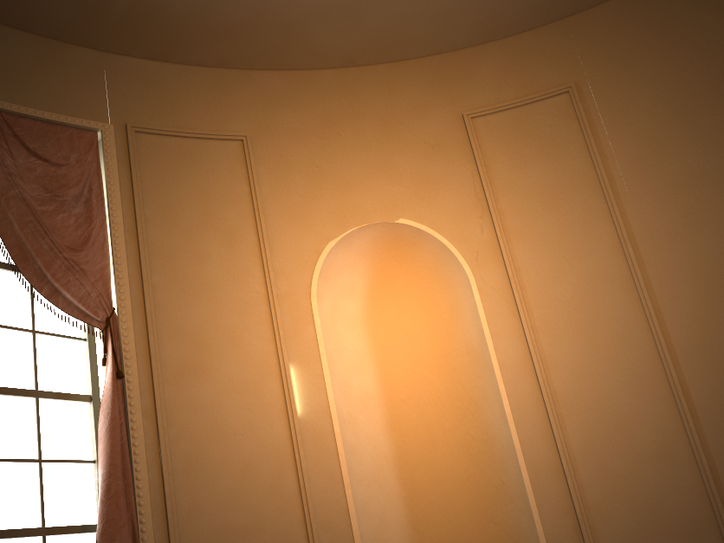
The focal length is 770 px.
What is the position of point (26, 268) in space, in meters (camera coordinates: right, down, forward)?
(-1.57, -0.01, 3.64)

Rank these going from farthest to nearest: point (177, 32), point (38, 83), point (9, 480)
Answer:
point (177, 32)
point (38, 83)
point (9, 480)

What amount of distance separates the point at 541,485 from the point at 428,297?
1.35 meters

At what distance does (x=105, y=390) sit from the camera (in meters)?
3.57

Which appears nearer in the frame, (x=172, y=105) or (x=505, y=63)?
(x=172, y=105)

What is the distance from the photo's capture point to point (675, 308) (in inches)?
163

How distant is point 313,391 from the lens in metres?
4.02

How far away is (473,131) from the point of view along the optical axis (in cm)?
476

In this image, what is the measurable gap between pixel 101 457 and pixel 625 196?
3.13 meters

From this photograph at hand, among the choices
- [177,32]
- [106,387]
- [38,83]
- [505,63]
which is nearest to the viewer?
[106,387]

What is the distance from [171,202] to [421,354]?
1702 mm

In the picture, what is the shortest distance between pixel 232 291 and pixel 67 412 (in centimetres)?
102

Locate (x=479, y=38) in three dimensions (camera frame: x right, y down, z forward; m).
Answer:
(0.75, -1.49, 4.96)

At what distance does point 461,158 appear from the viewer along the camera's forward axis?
4.72m

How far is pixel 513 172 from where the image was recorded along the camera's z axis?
4644 mm

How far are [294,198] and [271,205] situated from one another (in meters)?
0.14

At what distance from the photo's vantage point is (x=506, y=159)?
468 cm

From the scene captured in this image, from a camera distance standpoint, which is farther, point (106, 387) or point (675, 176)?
point (675, 176)

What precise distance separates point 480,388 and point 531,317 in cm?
50

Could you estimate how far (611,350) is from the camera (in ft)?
13.6

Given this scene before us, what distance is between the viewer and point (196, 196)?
4298mm

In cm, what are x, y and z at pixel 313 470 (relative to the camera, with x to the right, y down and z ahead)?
(-25, 100, 383)

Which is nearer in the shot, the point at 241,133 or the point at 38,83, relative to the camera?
the point at 38,83
